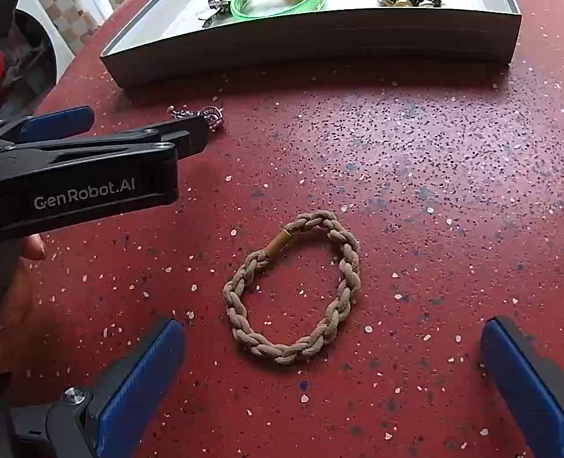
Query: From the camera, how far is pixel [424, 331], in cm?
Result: 11.5 cm
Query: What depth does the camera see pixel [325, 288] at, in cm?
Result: 13.3 cm
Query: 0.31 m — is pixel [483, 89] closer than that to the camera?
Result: yes
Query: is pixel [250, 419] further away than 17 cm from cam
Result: no
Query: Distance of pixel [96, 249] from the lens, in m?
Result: 0.177 m
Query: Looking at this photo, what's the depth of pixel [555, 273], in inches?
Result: 4.2 in
